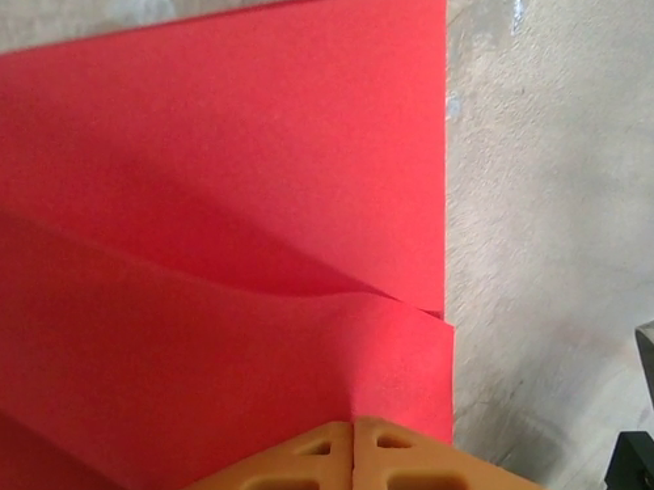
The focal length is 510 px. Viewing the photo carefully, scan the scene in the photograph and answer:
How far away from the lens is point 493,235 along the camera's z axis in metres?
0.11

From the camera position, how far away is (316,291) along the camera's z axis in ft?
0.26

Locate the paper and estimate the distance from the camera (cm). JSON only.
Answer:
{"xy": [195, 194], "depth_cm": 6.1}

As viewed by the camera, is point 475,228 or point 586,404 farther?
point 586,404

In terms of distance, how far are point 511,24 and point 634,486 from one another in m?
0.14

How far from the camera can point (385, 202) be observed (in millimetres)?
82

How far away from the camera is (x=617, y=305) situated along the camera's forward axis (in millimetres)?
196

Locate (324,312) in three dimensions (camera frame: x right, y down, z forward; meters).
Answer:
(0.000, 0.011, 0.080)

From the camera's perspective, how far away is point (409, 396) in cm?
10.2

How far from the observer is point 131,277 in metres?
0.06

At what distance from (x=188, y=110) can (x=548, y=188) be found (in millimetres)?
97

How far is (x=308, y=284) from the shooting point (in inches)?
3.03

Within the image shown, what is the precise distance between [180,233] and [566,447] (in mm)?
203

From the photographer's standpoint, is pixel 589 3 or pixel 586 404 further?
pixel 586 404

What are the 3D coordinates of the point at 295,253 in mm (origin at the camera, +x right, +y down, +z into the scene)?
(-4, 1, 73)

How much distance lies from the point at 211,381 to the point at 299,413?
0.02 m

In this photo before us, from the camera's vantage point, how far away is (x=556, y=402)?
17.8 cm

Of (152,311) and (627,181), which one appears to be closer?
(152,311)
